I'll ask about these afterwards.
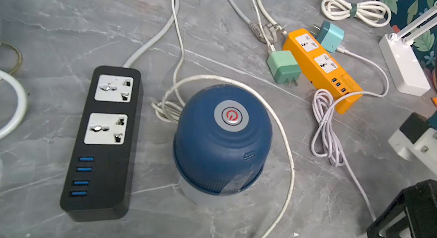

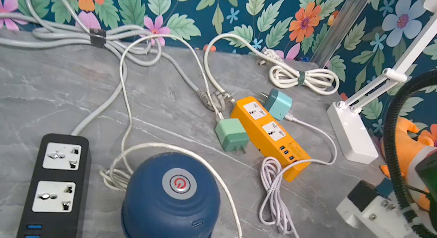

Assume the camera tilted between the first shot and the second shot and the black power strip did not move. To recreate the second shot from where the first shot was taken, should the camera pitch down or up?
up

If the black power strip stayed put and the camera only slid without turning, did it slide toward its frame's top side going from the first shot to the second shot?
yes

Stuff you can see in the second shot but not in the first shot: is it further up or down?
up

